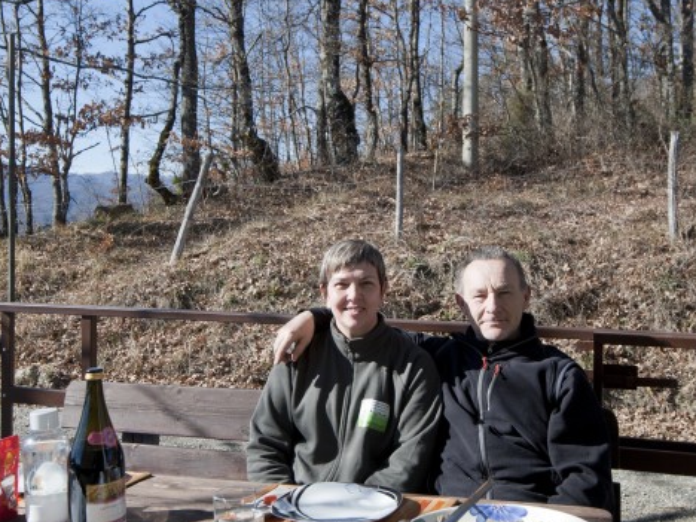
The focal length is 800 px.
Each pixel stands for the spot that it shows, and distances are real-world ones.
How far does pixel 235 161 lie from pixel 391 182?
11.3 feet

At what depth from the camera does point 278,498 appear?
2235 millimetres

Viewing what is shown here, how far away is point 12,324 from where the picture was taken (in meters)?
4.74

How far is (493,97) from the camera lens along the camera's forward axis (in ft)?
70.5

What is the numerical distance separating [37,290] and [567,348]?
7689 mm

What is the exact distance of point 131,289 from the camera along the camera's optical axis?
10768 millimetres

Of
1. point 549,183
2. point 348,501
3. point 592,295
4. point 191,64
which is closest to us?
point 348,501

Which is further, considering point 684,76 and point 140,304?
point 684,76

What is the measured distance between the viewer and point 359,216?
12.2m

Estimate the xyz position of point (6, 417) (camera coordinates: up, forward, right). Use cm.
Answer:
(-89, 461, -195)

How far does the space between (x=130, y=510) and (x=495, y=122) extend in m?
14.5

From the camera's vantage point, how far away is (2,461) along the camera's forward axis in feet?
7.22

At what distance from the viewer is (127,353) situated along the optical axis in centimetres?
930

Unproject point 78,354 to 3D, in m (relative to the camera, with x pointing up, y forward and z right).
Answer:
(-1.08, 9.31, -3.11)

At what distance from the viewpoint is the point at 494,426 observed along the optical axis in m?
2.77

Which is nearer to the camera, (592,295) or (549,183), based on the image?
(592,295)

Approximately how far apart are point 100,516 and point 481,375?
1.41 m

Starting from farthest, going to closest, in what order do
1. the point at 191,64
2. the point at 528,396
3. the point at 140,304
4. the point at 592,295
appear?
the point at 191,64 → the point at 140,304 → the point at 592,295 → the point at 528,396

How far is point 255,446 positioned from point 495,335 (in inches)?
37.6

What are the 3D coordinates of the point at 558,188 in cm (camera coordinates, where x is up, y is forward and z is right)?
(115, 1259, 332)

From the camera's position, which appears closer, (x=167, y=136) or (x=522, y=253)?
(x=522, y=253)

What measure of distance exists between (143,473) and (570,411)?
55.3 inches

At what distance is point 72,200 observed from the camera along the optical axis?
1584 cm
